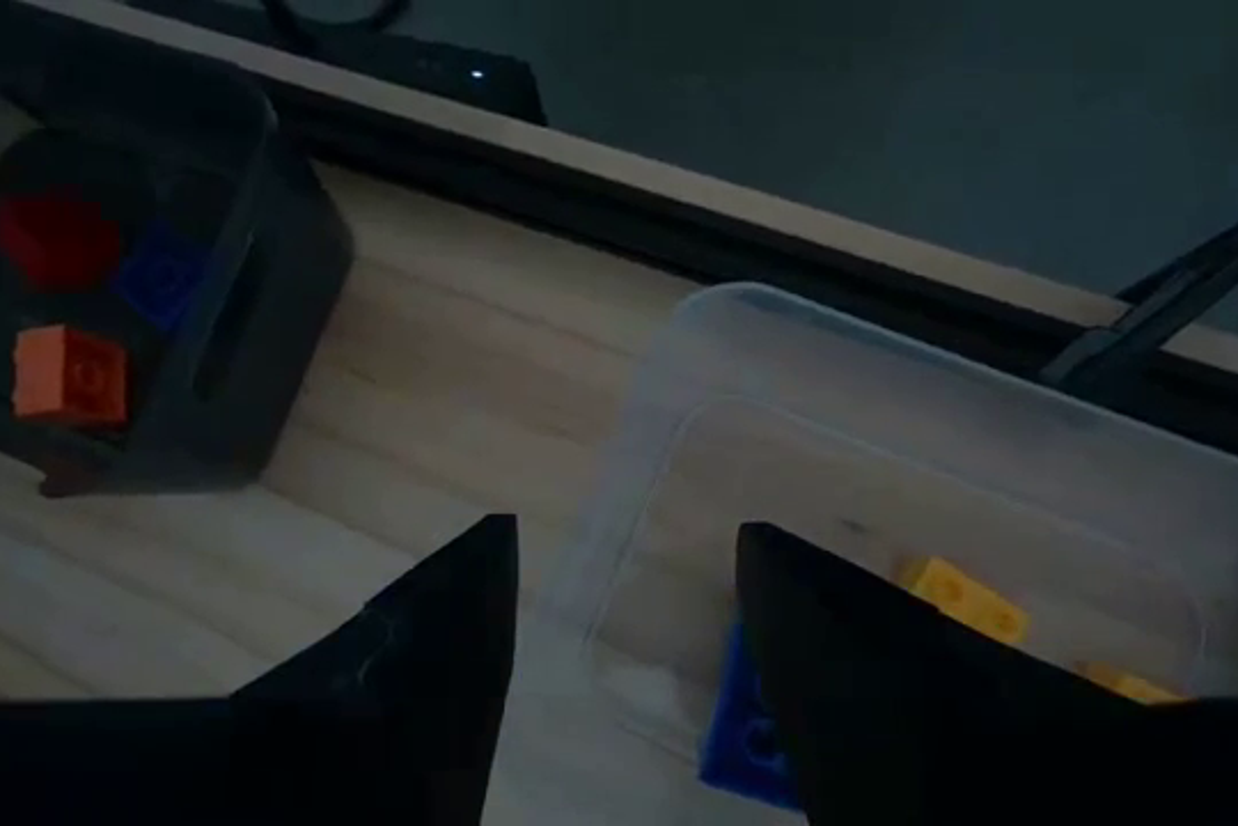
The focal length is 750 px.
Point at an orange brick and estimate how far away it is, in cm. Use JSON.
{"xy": [67, 359], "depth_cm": 26.9}
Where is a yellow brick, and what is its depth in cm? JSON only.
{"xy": [934, 577], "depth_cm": 22.1}
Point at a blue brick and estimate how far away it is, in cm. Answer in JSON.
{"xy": [746, 769], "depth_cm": 21.7}
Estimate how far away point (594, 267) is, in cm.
28.3
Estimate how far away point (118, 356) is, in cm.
29.1
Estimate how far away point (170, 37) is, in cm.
32.5
